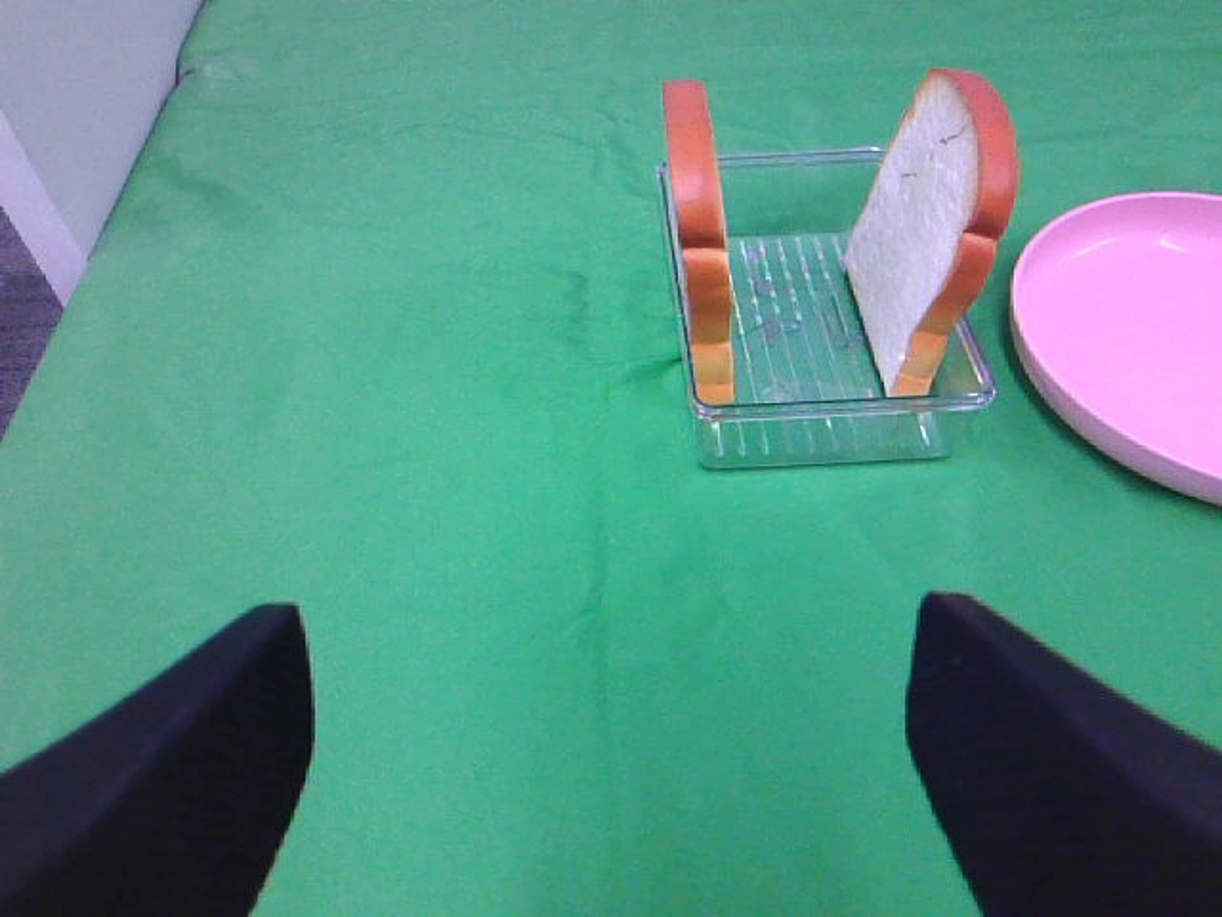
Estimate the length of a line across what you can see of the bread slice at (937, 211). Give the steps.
Actual span ≈ 13.8 cm
Edge pixels: (874, 360), (992, 86)
Apparent span = √((992 - 874)² + (360 - 86)²) = 298 px
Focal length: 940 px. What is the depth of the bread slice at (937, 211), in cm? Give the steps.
Depth = focal length × actual span / apparent span = 940 × 13.8 / 298 = 43.5 cm
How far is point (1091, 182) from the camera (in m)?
0.587
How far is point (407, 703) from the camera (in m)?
0.373
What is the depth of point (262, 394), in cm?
48.0
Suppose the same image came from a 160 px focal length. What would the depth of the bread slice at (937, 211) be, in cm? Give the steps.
Depth = focal length × actual span / apparent span = 160 × 13.8 / 298 = 7.4 cm
